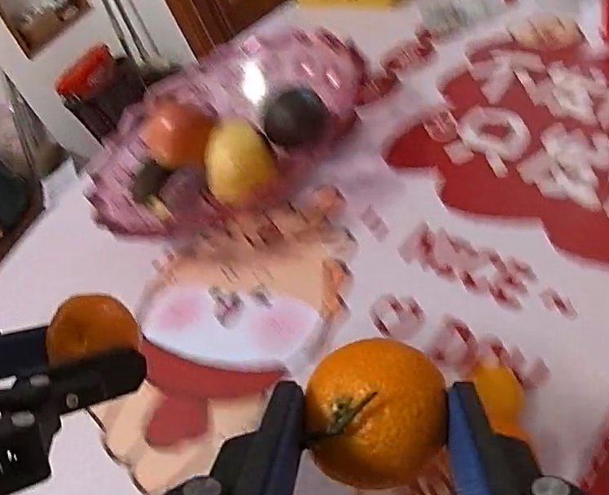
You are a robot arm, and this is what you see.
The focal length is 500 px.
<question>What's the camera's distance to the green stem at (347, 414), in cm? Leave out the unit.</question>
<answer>10</answer>
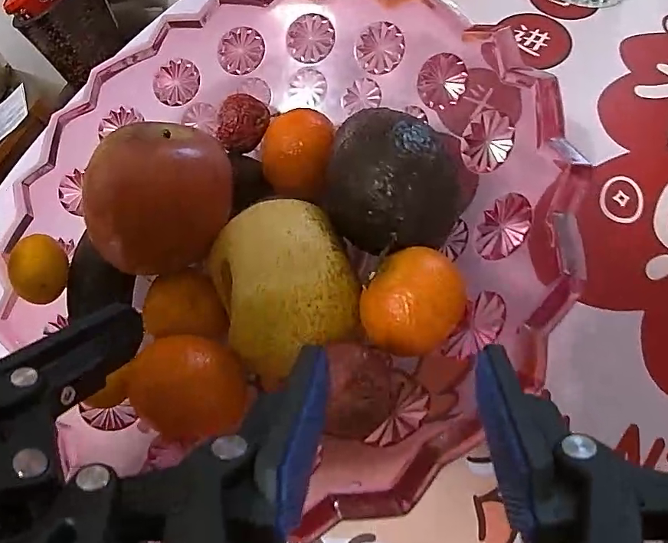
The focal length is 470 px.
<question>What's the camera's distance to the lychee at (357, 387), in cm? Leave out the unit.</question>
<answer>15</answer>
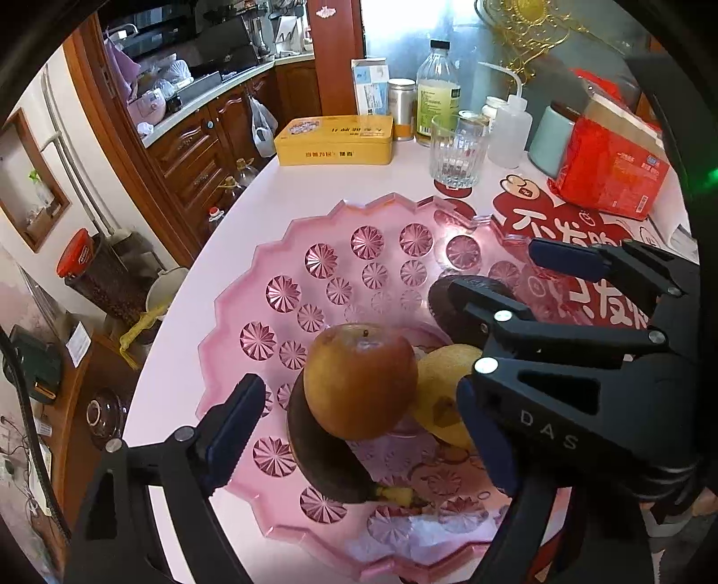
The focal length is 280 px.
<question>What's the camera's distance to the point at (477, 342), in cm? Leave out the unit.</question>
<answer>17</answer>
